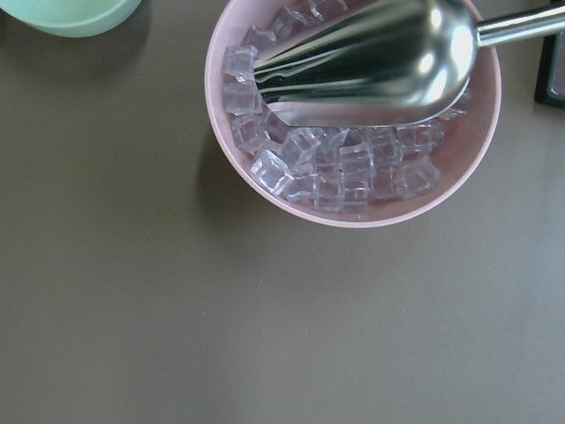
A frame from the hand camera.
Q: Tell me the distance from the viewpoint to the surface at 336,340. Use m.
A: Around 0.382 meters
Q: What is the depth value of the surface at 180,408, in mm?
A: Around 371 millimeters
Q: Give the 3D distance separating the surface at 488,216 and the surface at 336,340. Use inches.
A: Around 6.7 inches
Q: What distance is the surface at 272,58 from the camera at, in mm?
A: Around 323 millimeters
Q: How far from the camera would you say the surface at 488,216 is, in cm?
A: Around 39.9 centimeters
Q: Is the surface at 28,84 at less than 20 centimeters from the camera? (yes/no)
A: No
